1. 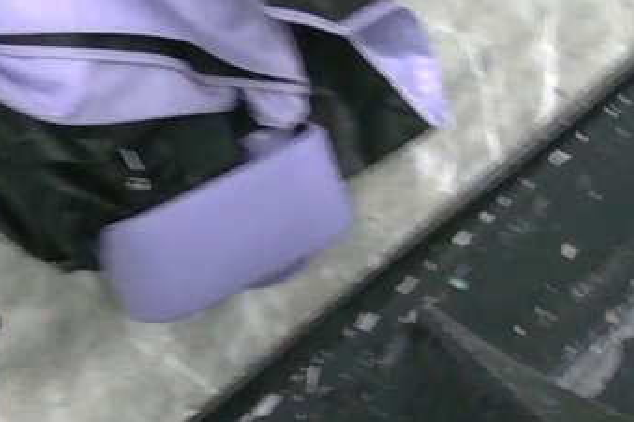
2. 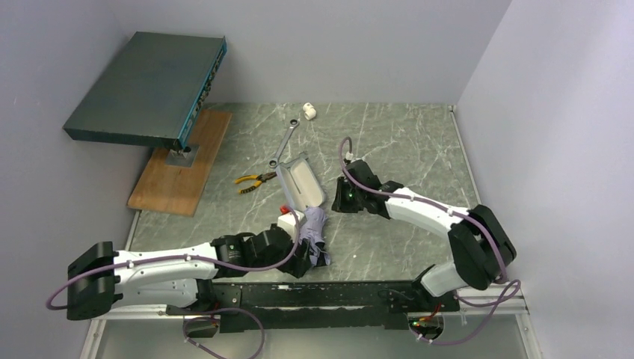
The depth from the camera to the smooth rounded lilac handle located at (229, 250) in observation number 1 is 15.9 cm.
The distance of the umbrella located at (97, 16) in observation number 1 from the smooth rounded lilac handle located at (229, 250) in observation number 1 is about 5.2 cm.
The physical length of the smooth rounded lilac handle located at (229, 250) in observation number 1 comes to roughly 5.1 cm.
